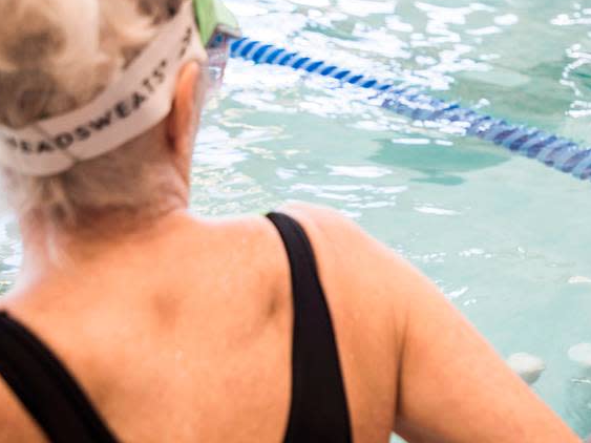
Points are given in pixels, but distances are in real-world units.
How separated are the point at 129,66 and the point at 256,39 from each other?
4959 mm

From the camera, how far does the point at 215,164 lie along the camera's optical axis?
182 inches

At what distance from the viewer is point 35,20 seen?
1.04m

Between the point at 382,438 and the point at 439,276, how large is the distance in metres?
2.68

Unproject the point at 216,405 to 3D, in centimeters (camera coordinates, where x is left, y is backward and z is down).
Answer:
(9, -120, 20)

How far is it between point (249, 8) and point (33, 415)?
559 centimetres

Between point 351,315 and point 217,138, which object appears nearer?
point 351,315

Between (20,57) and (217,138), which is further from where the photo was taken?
(217,138)

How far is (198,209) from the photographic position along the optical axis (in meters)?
4.27

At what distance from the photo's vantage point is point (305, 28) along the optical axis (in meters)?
6.17

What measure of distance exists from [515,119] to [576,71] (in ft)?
2.43

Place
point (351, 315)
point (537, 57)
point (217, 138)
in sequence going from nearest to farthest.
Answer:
1. point (351, 315)
2. point (217, 138)
3. point (537, 57)

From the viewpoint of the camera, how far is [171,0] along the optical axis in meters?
1.19

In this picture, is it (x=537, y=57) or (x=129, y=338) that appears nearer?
(x=129, y=338)

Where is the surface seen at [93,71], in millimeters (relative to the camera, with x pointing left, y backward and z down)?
(201, -1103, -150)

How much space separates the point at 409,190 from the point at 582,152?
850 millimetres

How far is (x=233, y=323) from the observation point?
48.4 inches

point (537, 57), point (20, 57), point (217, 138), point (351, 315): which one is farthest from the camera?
point (537, 57)

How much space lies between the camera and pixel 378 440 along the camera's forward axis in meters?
1.34

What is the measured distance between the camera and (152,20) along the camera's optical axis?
3.81ft

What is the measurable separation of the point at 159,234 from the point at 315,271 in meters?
0.19

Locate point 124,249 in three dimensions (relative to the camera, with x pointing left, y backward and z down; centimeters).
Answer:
(19, -121, 3)

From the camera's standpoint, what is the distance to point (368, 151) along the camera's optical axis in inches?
192
